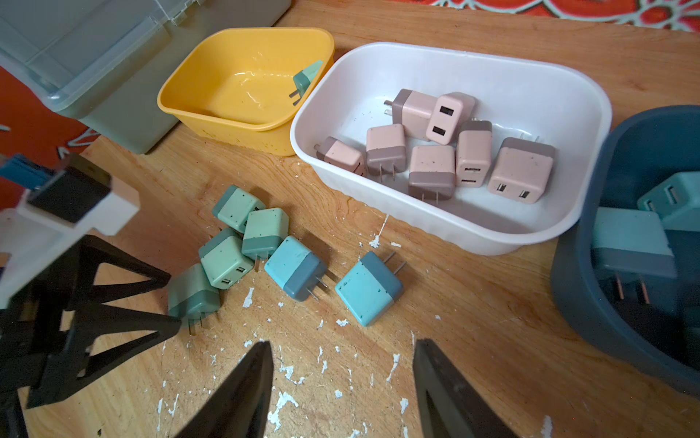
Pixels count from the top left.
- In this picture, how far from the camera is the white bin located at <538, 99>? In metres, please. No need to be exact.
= 0.22
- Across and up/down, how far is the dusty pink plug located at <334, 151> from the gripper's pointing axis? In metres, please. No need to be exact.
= left 0.01 and up 0.03
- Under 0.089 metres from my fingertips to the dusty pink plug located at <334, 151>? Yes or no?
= no
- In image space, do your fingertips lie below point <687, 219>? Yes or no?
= yes
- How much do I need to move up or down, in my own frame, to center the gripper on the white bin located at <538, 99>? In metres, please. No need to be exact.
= up 0.07
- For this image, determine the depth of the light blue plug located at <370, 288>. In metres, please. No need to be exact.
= 0.20
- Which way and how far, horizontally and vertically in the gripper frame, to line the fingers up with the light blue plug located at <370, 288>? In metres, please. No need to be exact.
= right 0.02 and down 0.05
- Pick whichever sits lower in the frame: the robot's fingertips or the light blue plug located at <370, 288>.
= the robot's fingertips
